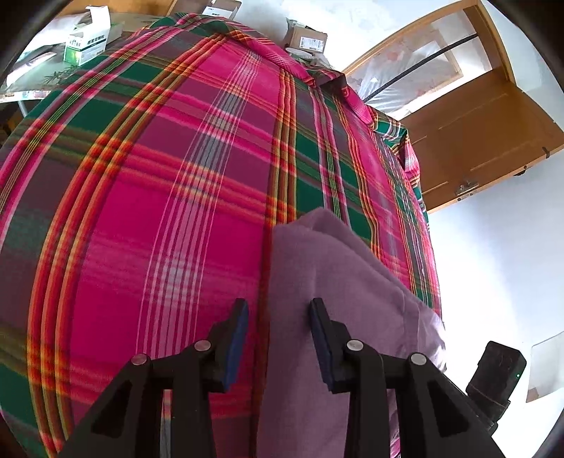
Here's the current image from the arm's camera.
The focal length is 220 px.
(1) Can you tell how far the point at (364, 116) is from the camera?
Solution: 42.1 centimetres
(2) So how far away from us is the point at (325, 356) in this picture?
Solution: 8.1 centimetres
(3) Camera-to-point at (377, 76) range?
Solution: 118.9 centimetres
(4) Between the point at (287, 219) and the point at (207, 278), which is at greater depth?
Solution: The point at (287, 219)
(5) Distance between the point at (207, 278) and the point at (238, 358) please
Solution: 5.4 centimetres
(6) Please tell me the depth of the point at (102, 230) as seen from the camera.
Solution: 9.0 centimetres
